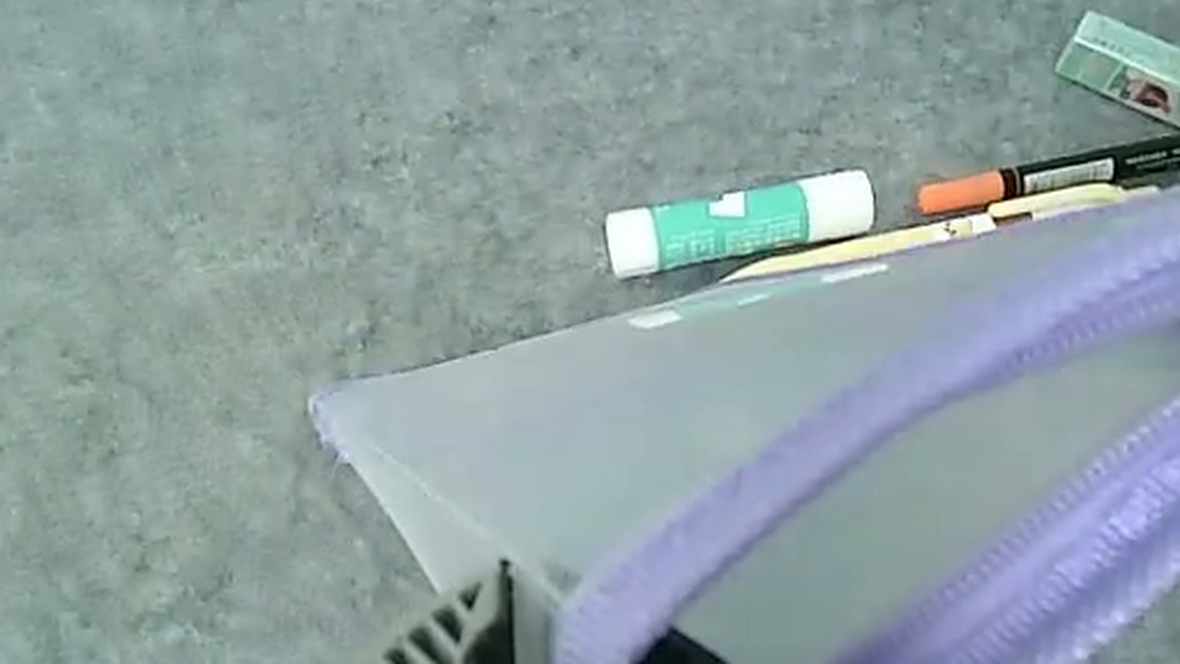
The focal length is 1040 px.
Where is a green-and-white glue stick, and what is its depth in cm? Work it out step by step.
Pixel: (830, 206)
Edges: (609, 247), (872, 198)
Size in the image = sqrt((872 - 609)**2 + (247 - 198)**2) = 268 px
Physical size ~ 8.2 cm
Distance = focal length * physical size / size in the image = 1040 * 8.2 / 268 = 31.8 cm
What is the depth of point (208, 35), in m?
0.362
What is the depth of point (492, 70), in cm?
35.7
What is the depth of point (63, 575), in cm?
28.5
